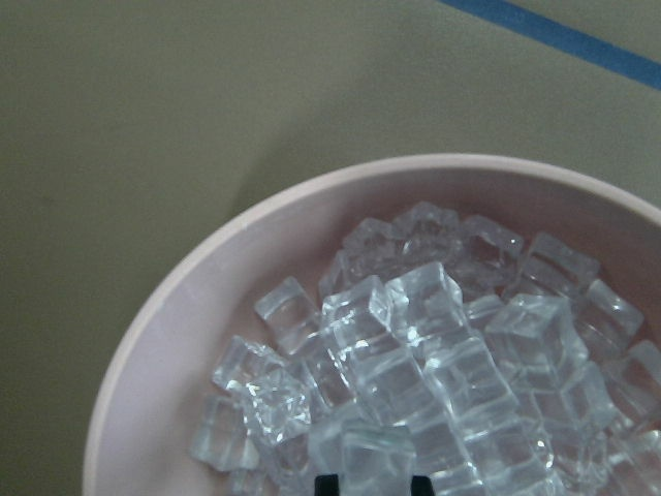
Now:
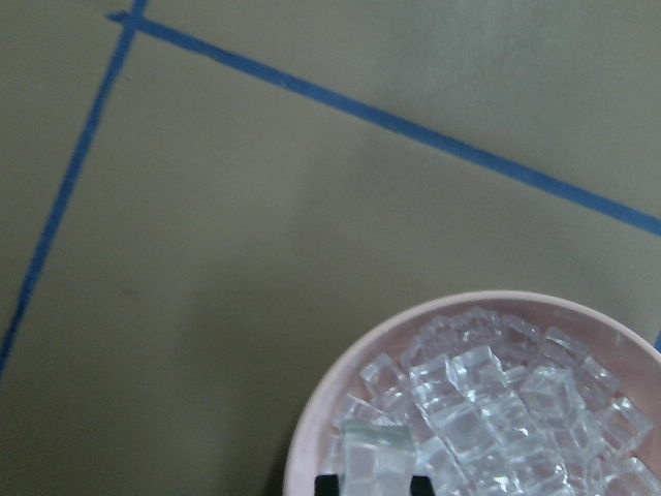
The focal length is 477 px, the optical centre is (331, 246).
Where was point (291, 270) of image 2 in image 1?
[173, 162]
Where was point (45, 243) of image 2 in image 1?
out of view
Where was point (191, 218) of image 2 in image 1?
[29, 87]
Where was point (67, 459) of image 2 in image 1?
out of view
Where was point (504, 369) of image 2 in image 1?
[465, 299]
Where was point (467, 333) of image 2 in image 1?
[408, 243]
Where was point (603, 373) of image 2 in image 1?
[618, 305]
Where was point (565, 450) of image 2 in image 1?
[552, 421]
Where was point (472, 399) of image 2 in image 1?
[414, 343]
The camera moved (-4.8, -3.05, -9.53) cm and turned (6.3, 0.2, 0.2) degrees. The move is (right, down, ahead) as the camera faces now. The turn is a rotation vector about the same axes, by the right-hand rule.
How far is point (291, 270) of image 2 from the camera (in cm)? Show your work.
Same point in image 1: (173, 162)
Lens distortion: small
With the camera's turn undone = (173, 162) rotated by (-6.3, -0.2, -0.2) degrees = (173, 216)
Shift in x = 173 - 291 = -118 px
Pixels from centre = 173 - 331 = -158 px
Depth = (focal length * move right - pixels from centre * move ahead) / shift = (477 * (-4.8) - (-158) * (-9.53)) / (-118) = (-2289.6 - 1505.74) / (-118) = -3795.34 / (-118) = 32.2 cm
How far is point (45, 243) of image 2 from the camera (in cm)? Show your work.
Same point in image 1: out of view, so can't triangulate
Estimated depth: about 33.4 cm
